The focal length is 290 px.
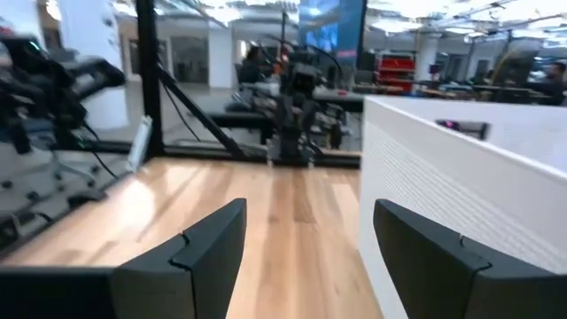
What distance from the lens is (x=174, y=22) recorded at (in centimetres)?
466.5

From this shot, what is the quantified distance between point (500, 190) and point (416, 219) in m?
0.083

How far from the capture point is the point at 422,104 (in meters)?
0.391

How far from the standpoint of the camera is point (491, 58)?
4.638m

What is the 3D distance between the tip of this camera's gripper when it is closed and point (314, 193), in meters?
0.510

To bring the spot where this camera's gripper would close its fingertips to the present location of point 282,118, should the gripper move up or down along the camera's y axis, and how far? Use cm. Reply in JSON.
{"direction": "up", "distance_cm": 10.3}

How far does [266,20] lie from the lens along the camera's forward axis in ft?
14.921

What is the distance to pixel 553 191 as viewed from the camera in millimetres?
112

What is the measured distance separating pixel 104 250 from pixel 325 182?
0.454 meters

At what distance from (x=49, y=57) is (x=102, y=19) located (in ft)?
12.557

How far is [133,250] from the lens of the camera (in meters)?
0.393

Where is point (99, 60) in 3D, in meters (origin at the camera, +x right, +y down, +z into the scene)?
(-0.577, -0.314, 0.892)

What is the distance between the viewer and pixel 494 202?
0.142 metres

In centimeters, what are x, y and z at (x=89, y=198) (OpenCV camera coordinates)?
(-35.2, 6.8, 51.8)

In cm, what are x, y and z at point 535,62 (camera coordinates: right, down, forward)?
(373.2, -146.6, 424.4)

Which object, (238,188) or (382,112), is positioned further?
(238,188)

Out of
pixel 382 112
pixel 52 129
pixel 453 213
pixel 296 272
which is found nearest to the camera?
pixel 453 213

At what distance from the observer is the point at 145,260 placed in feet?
0.199

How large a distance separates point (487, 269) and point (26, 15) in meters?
5.282

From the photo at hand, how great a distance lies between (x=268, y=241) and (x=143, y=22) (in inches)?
23.16

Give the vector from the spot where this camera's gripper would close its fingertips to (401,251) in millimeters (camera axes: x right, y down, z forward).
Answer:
(25, 8, -23)

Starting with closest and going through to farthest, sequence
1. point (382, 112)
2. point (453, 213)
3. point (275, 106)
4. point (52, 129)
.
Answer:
point (453, 213)
point (382, 112)
point (275, 106)
point (52, 129)

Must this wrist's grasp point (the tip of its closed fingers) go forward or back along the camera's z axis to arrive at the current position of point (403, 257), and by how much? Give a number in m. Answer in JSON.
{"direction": "back", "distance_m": 0.024}

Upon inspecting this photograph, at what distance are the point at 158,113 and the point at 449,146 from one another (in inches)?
28.34

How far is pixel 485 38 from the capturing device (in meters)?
4.592

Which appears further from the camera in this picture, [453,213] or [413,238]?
[453,213]
